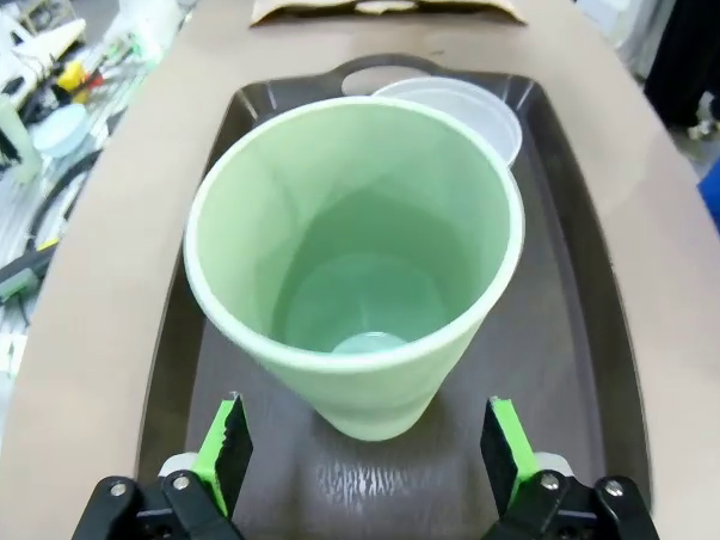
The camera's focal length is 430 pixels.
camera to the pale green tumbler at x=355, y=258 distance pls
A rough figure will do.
19 centimetres.

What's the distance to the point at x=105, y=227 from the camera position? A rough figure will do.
34 centimetres.

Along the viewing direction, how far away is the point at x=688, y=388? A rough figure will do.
22 centimetres.

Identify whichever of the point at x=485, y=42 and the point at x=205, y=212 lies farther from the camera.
The point at x=485, y=42.

